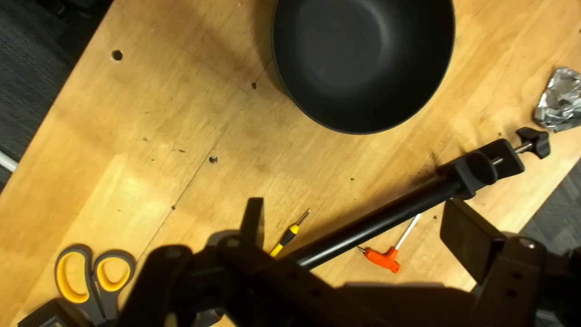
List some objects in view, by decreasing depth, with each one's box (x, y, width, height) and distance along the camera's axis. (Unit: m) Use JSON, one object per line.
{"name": "crumpled aluminum foil", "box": [534, 67, 47, 65], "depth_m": 0.425}
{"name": "yellow black screwdriver", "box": [270, 209, 41, 48], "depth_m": 0.398}
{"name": "black metal clamp pole", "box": [288, 128, 262, 141], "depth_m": 0.388}
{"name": "yellow and black scissors", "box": [54, 244, 82, 82], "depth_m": 0.380}
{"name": "black bowl", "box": [272, 0, 183, 134], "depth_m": 0.358}

